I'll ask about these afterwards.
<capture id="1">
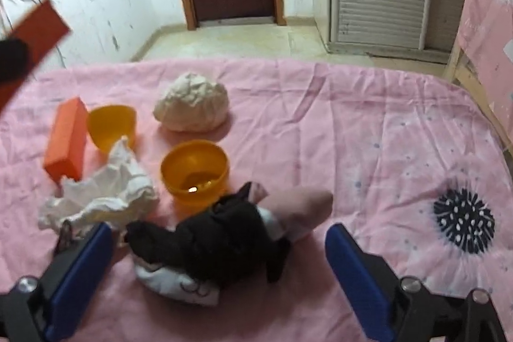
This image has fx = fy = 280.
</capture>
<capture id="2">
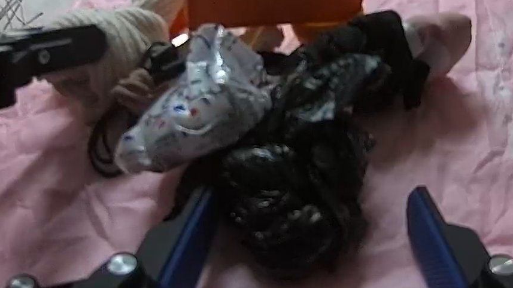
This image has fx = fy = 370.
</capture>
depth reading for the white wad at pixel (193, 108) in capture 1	0.200 metres.
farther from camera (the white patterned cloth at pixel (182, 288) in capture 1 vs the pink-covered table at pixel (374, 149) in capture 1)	The pink-covered table.
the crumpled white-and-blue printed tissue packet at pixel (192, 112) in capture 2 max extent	0.054 metres.
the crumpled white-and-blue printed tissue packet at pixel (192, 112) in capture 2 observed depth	0.114 metres.
